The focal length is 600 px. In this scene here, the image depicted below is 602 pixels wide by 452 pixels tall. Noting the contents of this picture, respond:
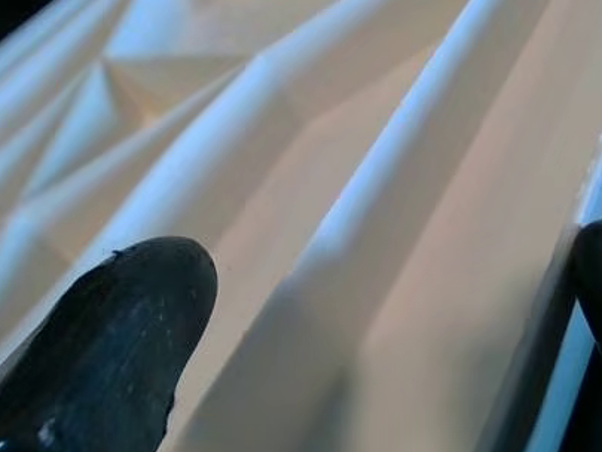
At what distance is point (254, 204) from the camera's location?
171mm

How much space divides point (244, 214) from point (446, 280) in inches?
2.72

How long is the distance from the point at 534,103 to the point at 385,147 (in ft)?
0.145

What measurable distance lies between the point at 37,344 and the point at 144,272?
16mm

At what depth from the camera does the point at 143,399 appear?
7.7 cm

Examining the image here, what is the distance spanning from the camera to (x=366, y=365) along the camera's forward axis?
0.115 metres

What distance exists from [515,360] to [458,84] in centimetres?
7.2

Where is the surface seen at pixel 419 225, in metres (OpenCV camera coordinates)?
(0.026, 0.000, 0.128)

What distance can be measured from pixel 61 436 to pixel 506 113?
119mm

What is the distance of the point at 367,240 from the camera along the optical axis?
0.120 meters

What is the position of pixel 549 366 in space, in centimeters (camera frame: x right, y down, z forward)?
(3.8, 2.1, 9.0)

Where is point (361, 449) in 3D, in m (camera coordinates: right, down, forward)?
(0.011, 0.039, 0.106)

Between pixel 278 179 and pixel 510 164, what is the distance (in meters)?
0.069

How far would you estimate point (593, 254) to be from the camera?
0.087m

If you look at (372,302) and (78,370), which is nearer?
(78,370)

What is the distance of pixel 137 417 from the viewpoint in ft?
0.250

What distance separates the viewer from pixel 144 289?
0.079 meters

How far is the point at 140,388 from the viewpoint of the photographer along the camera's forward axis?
0.076 m

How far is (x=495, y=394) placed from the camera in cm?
9.2
